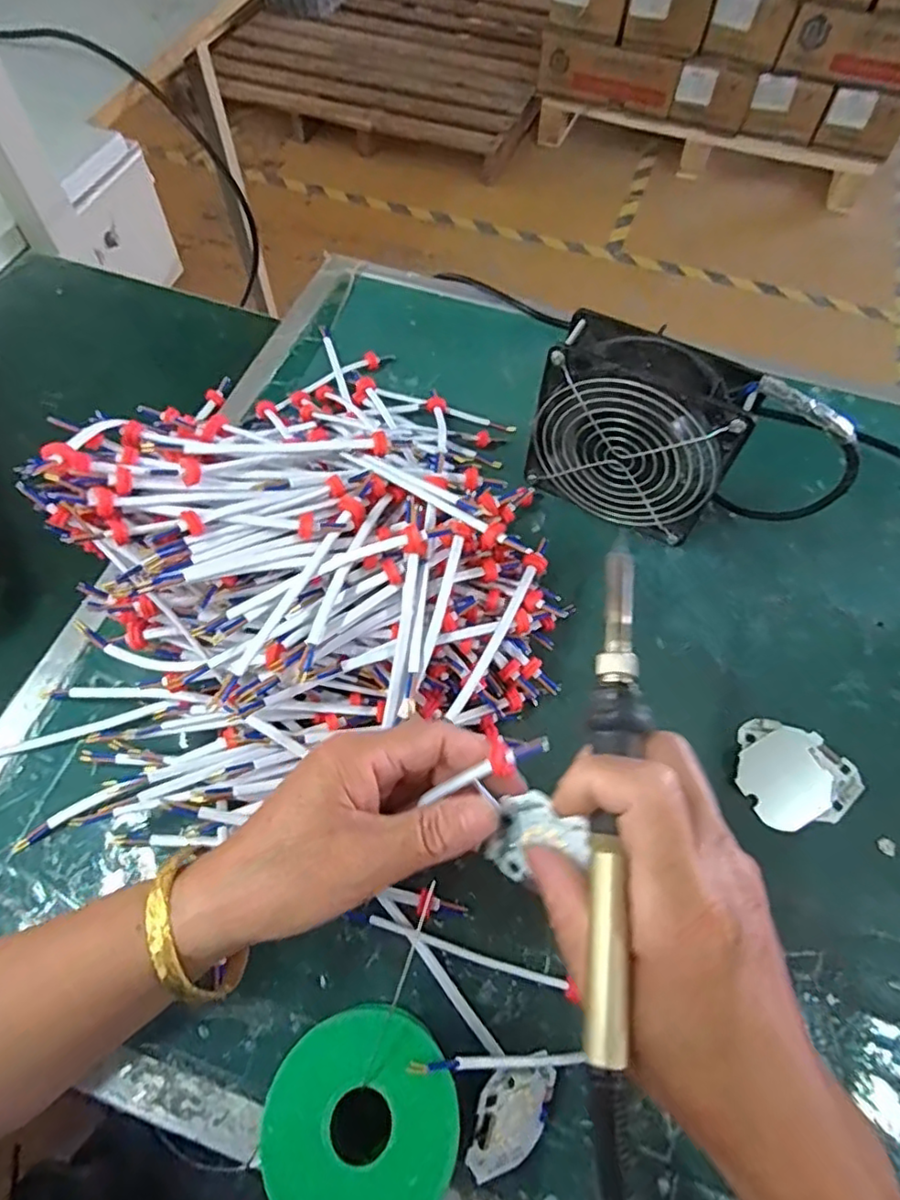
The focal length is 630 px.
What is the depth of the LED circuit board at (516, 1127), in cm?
26.1
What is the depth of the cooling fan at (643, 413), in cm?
40.0
